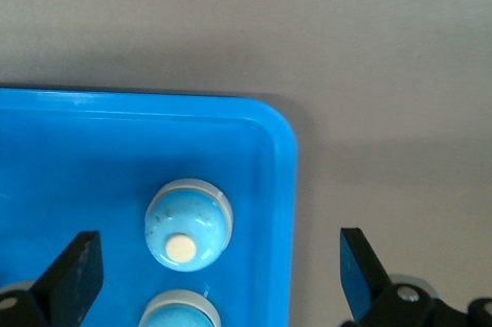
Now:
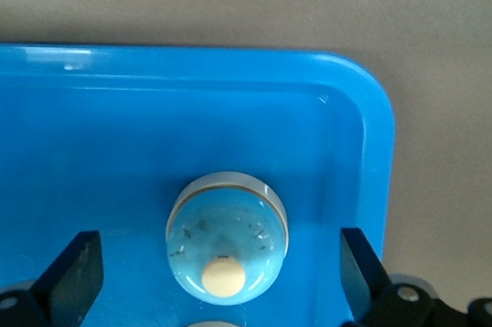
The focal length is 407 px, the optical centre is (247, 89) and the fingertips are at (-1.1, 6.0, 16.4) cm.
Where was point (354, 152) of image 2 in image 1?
[270, 165]
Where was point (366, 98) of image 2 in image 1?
[276, 130]
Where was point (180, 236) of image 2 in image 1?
[153, 221]
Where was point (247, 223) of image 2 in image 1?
[198, 212]
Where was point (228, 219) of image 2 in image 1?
[185, 210]
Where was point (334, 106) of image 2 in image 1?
[260, 134]
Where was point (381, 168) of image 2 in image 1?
[287, 176]
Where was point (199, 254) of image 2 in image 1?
[165, 233]
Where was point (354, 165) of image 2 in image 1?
[270, 174]
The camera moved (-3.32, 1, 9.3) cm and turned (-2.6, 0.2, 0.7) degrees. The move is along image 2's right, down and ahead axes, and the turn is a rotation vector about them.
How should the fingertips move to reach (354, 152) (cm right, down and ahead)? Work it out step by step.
Same point in image 1: (270, 165)
Lens distortion: small
Without the rotation = (270, 165) rotated by (2.6, -0.2, -0.7) degrees = (269, 146)
Shift in x = 269 - 354 = -85 px
Pixels from centre = 269 - 247 = 22 px
Depth = (focal length × move right - pixels from centre × move ahead) / shift = (407 × (-3.32) - 22 × 9.3) / (-85) = (-1351.24 - 204.6) / (-85) = -1555.84 / (-85) = 18.3 cm
Right of the camera = (x - centre x) × depth / focal length = (354 - 247) × 18.3 / 407 = 4.8 cm
Down from the camera = (y - centre y) × depth / focal length = (152 - 89) × 18.3 / 407 = 2.8 cm
Offset = (right, down, depth) - fingertips = (4.8, 2.8, 18.3) - (-1.1, 6.0, 16.4) = (5.9, -3.2, 1.9) cm
Between the fingers? no
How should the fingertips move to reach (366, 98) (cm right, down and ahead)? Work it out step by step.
Same point in image 1: (276, 130)
Lens distortion: small
Without the rotation = (276, 130) rotated by (2.6, -0.2, -0.7) degrees = (275, 111)
Shift in x = 275 - 366 = -91 px
Pixels from centre = 275 - 247 = 28 px
Depth = (focal length × move right - pixels from centre × move ahead) / shift = (407 × (-3.32) - 28 × 9.3) / (-91) = (-1351.24 - 260.4) / (-91) = -1611.64 / (-91) = 17.7 cm
Right of the camera = (x - centre x) × depth / focal length = (366 - 247) × 17.7 / 407 = 5.2 cm
Down from the camera = (y - centre y) × depth / focal length = (98 - 89) × 17.7 / 407 = 0.4 cm
Offset = (right, down, depth) - fingertips = (5.2, 0.4, 17.7) - (-1.1, 6.0, 16.4) = (6.3, -5.6, 1.3) cm
Between the fingers? no
